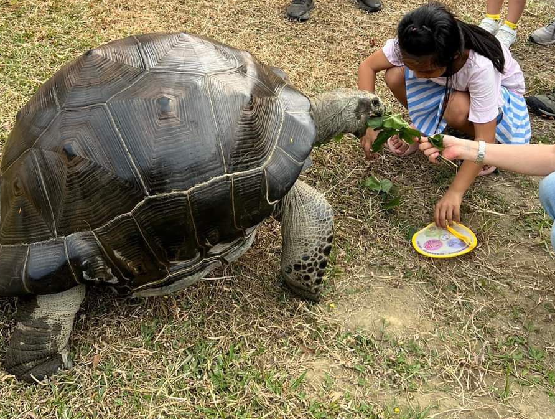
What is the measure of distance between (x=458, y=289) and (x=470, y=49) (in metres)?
1.24

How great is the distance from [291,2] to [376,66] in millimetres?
2002

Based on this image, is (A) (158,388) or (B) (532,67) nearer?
(A) (158,388)

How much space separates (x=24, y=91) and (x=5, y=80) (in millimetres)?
225

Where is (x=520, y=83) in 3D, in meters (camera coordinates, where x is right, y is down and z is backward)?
(1.45, -0.76, -3.00)

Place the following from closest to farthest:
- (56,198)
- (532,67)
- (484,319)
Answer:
1. (56,198)
2. (484,319)
3. (532,67)

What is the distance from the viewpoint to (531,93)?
12.3 ft

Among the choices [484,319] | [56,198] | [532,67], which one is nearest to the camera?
[56,198]

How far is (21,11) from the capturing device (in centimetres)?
435

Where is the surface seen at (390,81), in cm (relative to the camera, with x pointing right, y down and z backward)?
(71, -80, -311)

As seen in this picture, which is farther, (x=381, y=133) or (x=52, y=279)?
(x=381, y=133)

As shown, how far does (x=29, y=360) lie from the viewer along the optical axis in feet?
6.67

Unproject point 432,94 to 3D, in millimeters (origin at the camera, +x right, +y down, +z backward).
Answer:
(892, -666, -2876)

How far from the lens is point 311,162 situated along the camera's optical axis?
2.42m

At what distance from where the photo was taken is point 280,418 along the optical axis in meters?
1.98

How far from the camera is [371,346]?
2.25 meters

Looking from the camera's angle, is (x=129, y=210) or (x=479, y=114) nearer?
(x=129, y=210)

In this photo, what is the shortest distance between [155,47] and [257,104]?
1.67ft

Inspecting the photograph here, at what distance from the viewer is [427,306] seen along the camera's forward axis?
2.43 meters

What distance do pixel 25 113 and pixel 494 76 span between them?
7.67 ft

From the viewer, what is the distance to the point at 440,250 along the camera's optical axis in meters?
2.63

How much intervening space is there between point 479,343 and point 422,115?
1.35m

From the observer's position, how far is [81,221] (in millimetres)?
1940
